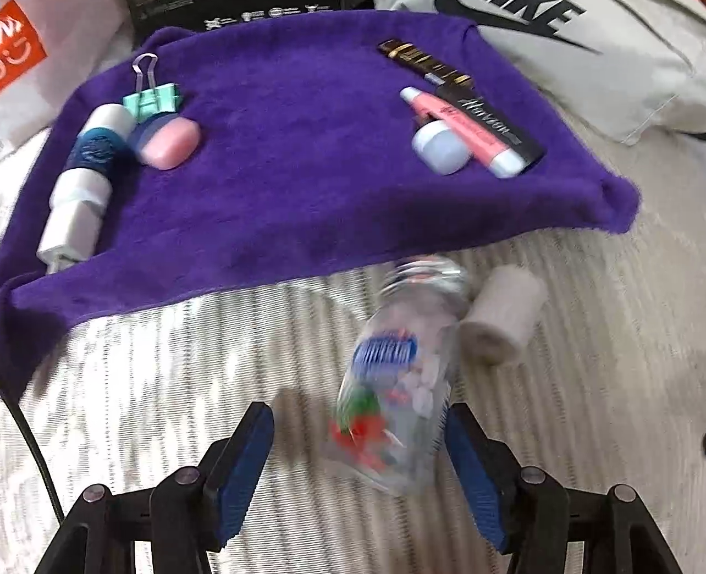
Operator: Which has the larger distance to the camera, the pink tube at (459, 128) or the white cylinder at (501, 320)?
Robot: The pink tube
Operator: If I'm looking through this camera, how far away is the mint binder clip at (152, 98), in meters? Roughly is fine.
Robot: Approx. 0.18 meters
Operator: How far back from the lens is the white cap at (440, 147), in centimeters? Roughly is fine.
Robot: Approx. 16 centimeters
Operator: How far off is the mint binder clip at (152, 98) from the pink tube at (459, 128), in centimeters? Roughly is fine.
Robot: Approx. 20 centimeters
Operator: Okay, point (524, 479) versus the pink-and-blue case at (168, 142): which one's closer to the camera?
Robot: Point (524, 479)
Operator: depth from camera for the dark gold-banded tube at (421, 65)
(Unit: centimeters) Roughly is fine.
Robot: Approx. 21 centimeters
